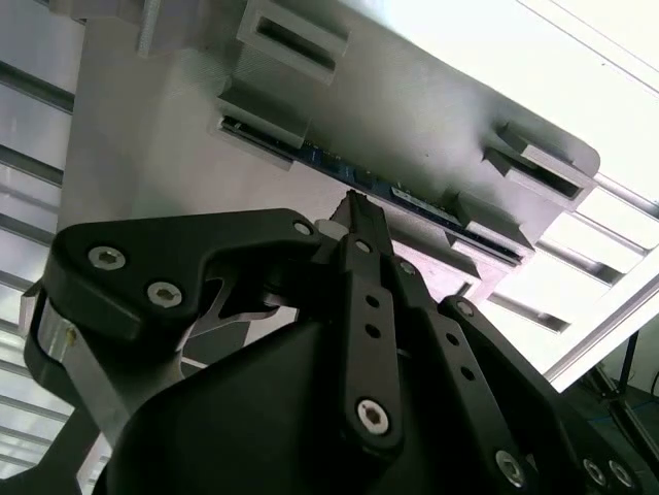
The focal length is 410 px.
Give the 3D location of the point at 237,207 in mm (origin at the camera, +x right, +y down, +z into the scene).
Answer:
(-43, -17, 194)

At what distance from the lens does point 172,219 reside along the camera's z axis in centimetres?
9.6

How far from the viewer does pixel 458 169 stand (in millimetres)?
180

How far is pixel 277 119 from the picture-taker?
0.156 meters

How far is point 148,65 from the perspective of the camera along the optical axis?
0.533 ft

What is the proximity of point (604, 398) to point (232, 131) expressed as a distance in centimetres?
119.0

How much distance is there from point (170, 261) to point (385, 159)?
11.8cm

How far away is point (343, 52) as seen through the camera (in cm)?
13.5

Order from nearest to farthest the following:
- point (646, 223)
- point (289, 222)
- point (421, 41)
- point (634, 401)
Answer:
point (289, 222)
point (421, 41)
point (646, 223)
point (634, 401)

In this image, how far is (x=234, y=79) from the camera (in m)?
0.163

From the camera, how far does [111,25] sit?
0.509ft

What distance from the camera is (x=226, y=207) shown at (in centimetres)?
19.4

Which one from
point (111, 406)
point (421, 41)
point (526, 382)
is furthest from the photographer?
point (421, 41)

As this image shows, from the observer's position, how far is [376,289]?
4.02 inches

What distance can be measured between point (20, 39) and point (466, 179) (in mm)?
197

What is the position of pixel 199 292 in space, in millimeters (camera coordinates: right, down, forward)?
(-26, 10, 81)

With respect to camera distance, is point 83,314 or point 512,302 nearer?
point 83,314

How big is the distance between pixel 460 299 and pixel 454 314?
11 millimetres

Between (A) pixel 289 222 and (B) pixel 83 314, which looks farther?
(A) pixel 289 222

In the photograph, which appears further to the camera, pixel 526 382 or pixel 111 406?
pixel 526 382

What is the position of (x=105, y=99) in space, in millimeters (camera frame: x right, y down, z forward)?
(-94, -61, 170)

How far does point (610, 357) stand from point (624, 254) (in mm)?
1239

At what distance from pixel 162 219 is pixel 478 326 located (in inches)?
3.54
